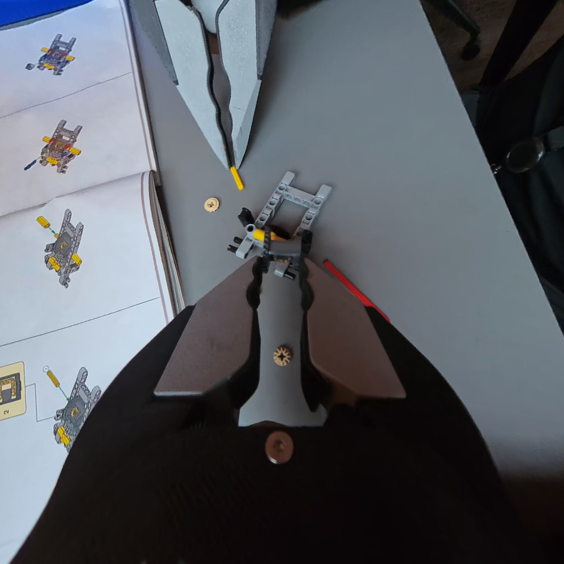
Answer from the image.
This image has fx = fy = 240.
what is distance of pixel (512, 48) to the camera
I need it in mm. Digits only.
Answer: 380
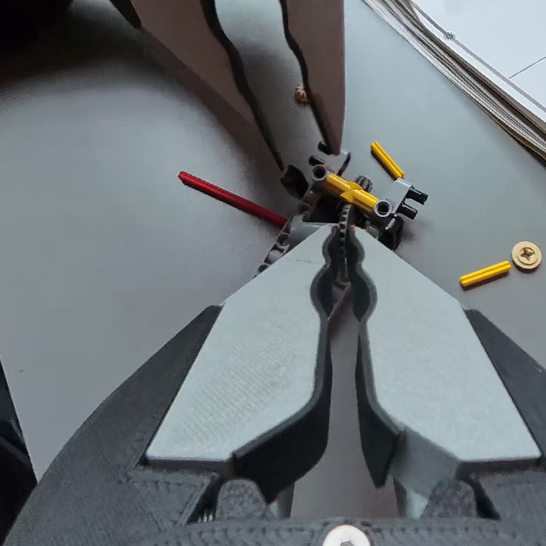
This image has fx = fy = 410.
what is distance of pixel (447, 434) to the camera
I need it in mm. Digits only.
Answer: 64
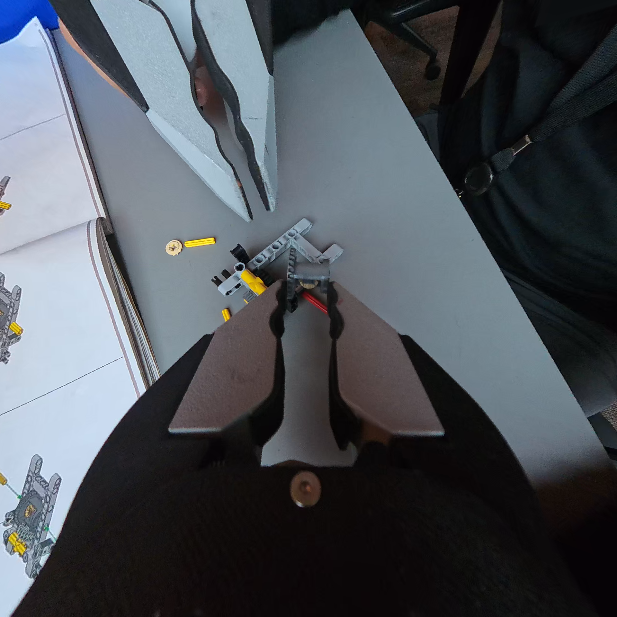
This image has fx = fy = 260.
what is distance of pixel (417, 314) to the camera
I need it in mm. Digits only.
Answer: 185
